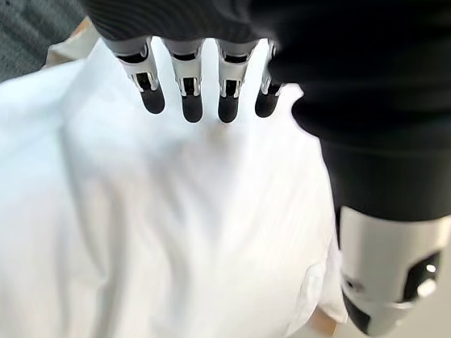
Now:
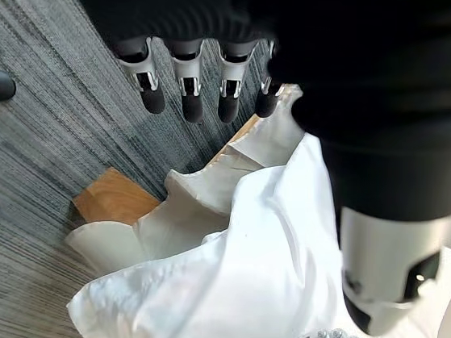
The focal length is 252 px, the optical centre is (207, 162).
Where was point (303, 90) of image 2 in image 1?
on the gripper
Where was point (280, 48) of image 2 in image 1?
on the gripper
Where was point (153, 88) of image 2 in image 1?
on the gripper
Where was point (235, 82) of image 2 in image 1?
on the gripper
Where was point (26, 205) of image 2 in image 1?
out of view
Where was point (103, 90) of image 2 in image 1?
out of view
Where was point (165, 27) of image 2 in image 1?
on the gripper
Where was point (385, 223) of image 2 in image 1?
on the gripper
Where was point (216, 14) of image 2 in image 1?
on the gripper
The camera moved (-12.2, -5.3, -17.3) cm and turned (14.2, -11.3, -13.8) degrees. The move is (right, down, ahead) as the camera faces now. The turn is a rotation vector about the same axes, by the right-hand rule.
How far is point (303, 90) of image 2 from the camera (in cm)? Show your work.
In image 1: it moves with the camera, so can't triangulate
Depth ≈ 7.0 cm
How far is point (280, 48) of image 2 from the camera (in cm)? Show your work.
In image 1: it moves with the camera, so can't triangulate
Depth ≈ 6.7 cm
